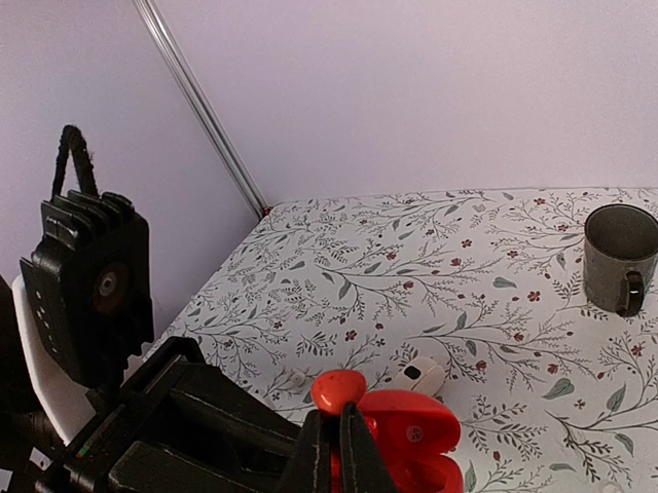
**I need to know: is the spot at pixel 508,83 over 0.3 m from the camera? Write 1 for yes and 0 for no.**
1

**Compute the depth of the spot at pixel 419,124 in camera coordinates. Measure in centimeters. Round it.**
The camera is 55 cm from the spot at pixel 419,124.

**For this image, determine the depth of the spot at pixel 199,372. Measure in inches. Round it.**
Its depth is about 5 in.

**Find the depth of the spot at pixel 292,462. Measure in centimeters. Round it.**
The depth is 7 cm.

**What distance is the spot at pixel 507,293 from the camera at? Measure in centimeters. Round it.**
39 cm from the camera.

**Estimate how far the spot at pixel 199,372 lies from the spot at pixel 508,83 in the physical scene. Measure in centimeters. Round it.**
The distance is about 51 cm.

